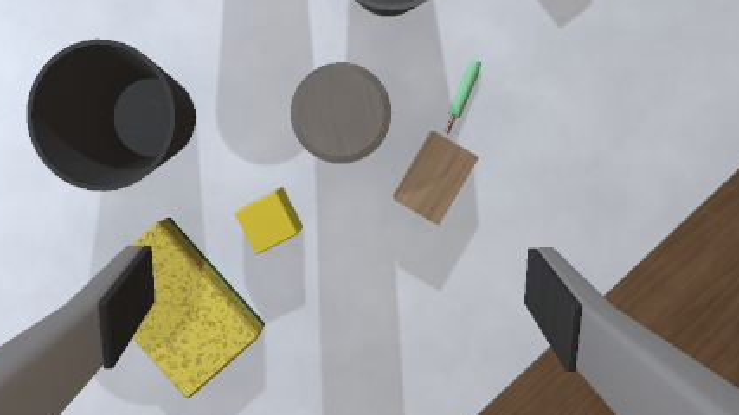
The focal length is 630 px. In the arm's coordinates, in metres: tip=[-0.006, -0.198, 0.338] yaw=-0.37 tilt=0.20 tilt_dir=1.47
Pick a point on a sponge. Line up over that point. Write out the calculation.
Sponge: at (191, 312)
Spot straight below the gripper: (362, 172)
Offset right in the image ≈ -0.120 m
Offset up in the image ≈ -0.098 m
Image right, in the arm's axes = (cos(yaw), sin(yaw)) = (cos(-0.37), sin(-0.37)) = (0.932, -0.362)
Image up, in the arm's axes = (-sin(yaw), cos(yaw)) = (0.362, 0.932)
Move = offset right × image right + offset up × image up = -0.120 × (0.932, -0.362) + (-0.098) × (0.362, 0.932) = (-0.147, -0.048) m
Goal = tip + move = (-0.006, -0.198) + (-0.147, -0.048) = (-0.153, -0.246) m
Distance to move = √((-0.147)² + (-0.048)²) = 0.155 m
Lined up before the move (within 0.02 m)? 0.155 ≥ 0.02, so no
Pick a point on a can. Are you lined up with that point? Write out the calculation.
Can: at (341, 113)
Spot straight below the gripper: (362, 172)
Offset right in the image ≈ -0.009 m
Offset up in the image ≈ 0.040 m
Image right, in the arm's axes = (cos(yaw), sin(yaw)) = (cos(-0.37), sin(-0.37)) = (0.932, -0.362)
Image up, in the arm's axes = (-sin(yaw), cos(yaw)) = (0.362, 0.932)
Move = offset right × image right + offset up × image up = -0.009 × (0.932, -0.362) + 0.040 × (0.362, 0.932) = (0.006, 0.041) m
Goal = tip + move = (-0.006, -0.198) + (0.006, 0.041) = (0.000, -0.157) m
Distance to move = √(0.006² + 0.041²) = 0.041 m
Lined up (within 0.02 m)? 0.041 ≥ 0.02, so no
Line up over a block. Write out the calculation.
Block: at (435, 177)
Spot straight below the gripper: (362, 172)
Offset right in the image ≈ 0.049 m
Offset up in the image ≈ 0.000 m
Image right, in the arm's axes = (cos(yaw), sin(yaw)) = (cos(-0.37), sin(-0.37)) = (0.932, -0.362)
Image up, in the arm's axes = (-sin(yaw), cos(yaw)) = (0.362, 0.932)
Move = offset right × image right + offset up × image up = 0.049 × (0.932, -0.362) + 0.000 × (0.362, 0.932) = (0.046, -0.018) m
Goal = tip + move = (-0.006, -0.198) + (0.046, -0.018) = (0.040, -0.216) m
Distance to move = √(0.046² + (-0.018)²) = 0.049 m
Lined up before the move (within 0.02 m)? 0.049 ≥ 0.02, so no
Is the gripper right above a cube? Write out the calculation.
Cube: at (269, 220)
Spot straight below the gripper: (362, 172)
Offset right in the image ≈ -0.064 m
Offset up in the image ≈ -0.031 m
Image right, in the arm's axes = (cos(yaw), sin(yaw)) = (cos(-0.37), sin(-0.37)) = (0.932, -0.362)
Image up, in the arm's axes = (-sin(yaw), cos(yaw)) = (0.362, 0.932)
Move = offset right × image right + offset up × image up = -0.064 × (0.932, -0.362) + (-0.031) × (0.362, 0.932) = (-0.071, -0.006) m
Goal = tip + move = (-0.006, -0.198) + (-0.071, -0.006) = (-0.077, -0.204) m
Distance to move = √((-0.071)² + (-0.006)²) = 0.071 m
Lined up (within 0.02 m)? 0.071 ≥ 0.02, so no
